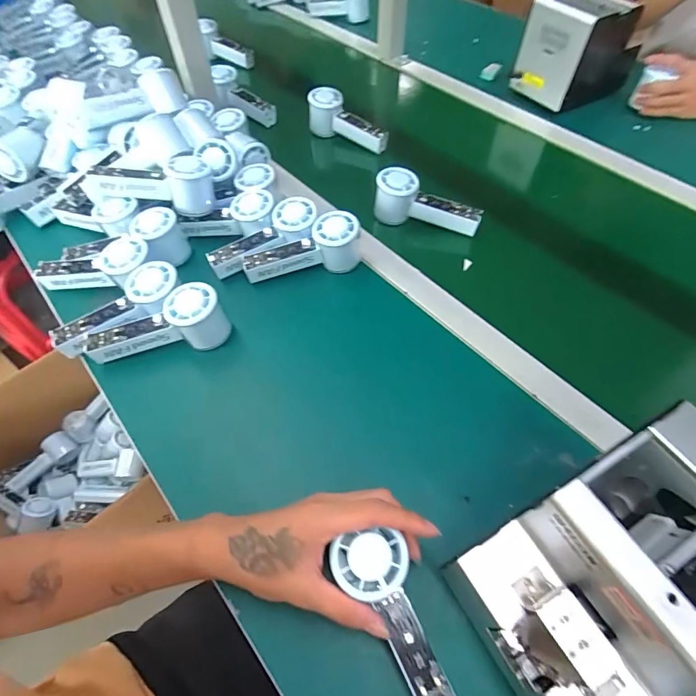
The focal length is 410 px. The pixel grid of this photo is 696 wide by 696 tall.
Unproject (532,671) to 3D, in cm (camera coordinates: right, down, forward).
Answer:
(11.6, 20.4, 25.8)

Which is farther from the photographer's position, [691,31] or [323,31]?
[323,31]

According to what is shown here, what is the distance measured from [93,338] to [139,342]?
5.2 centimetres

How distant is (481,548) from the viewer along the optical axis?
0.287 metres

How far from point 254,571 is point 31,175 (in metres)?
0.648

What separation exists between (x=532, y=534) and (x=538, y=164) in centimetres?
74.4

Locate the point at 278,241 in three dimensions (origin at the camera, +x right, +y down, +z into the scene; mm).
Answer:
(-89, -136, 523)

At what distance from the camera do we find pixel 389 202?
1.869 ft

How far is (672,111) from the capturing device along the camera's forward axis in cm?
70.3

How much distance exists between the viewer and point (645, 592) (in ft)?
0.706

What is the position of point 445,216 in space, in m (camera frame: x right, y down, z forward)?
(0.135, -0.183, 0.567)

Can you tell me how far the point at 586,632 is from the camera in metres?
0.238

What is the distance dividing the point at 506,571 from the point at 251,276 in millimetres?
415

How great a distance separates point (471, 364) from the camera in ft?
1.556

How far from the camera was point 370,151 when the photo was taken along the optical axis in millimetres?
707

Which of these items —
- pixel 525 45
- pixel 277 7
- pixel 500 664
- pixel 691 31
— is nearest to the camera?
pixel 500 664

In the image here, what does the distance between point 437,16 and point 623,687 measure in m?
1.251

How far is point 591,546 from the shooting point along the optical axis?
0.232 meters

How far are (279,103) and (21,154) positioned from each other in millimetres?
542

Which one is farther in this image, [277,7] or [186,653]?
[277,7]

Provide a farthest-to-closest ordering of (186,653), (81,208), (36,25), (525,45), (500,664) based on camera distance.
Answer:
(36,25)
(525,45)
(81,208)
(186,653)
(500,664)

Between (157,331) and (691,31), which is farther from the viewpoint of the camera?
(691,31)

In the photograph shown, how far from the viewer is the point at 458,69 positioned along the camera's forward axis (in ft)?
2.971
